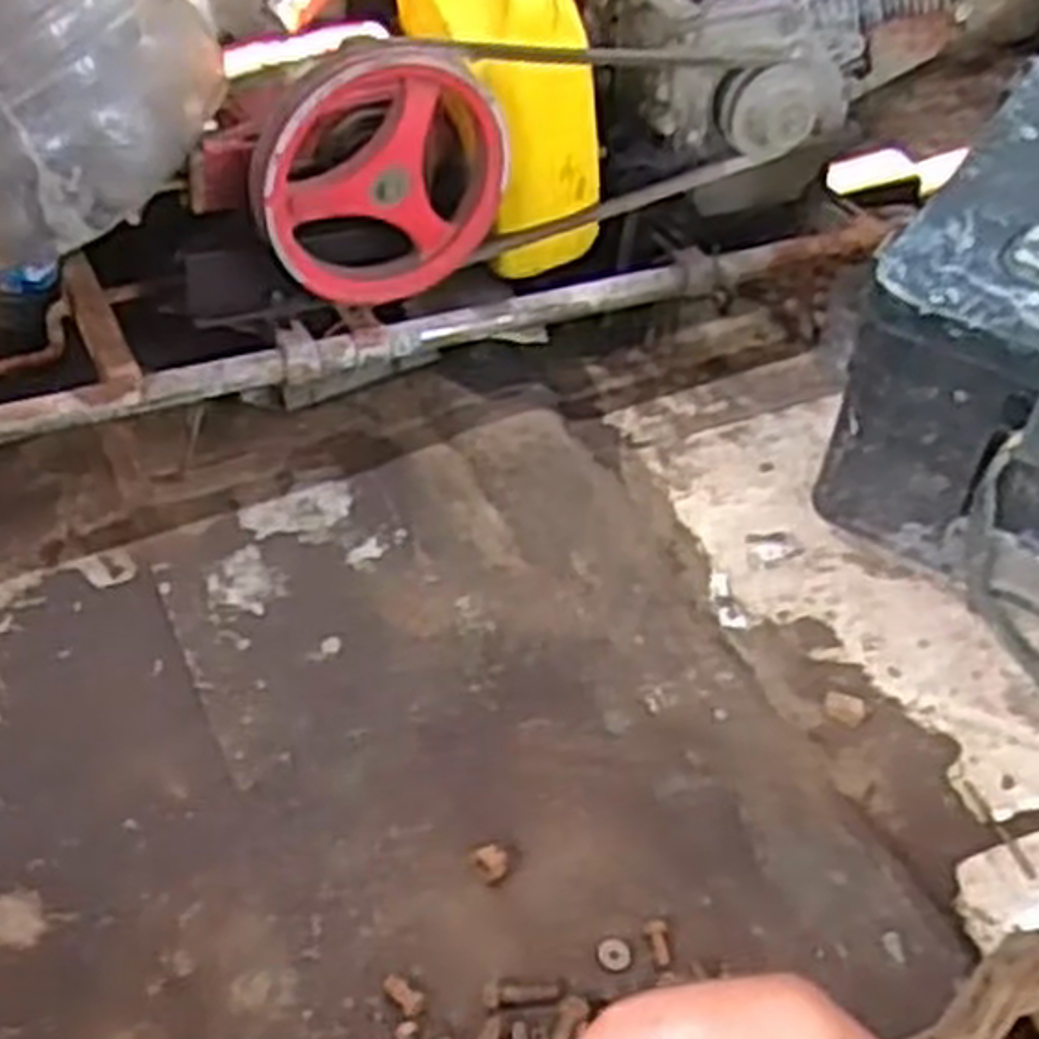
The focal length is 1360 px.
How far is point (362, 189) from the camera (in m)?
0.966
